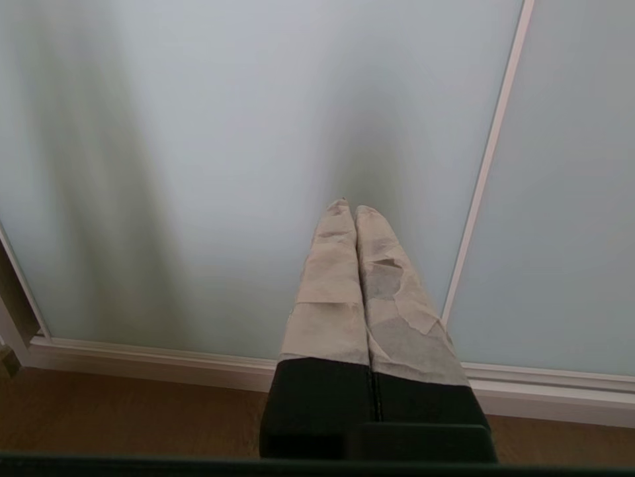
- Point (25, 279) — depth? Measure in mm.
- 849 millimetres
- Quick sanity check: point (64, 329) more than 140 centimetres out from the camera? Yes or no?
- no
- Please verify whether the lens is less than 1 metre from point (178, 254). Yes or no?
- yes
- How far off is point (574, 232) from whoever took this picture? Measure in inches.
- 26.1 inches
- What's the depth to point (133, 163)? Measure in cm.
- 66.5 centimetres
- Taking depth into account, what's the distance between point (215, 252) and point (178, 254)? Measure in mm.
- 71 millimetres
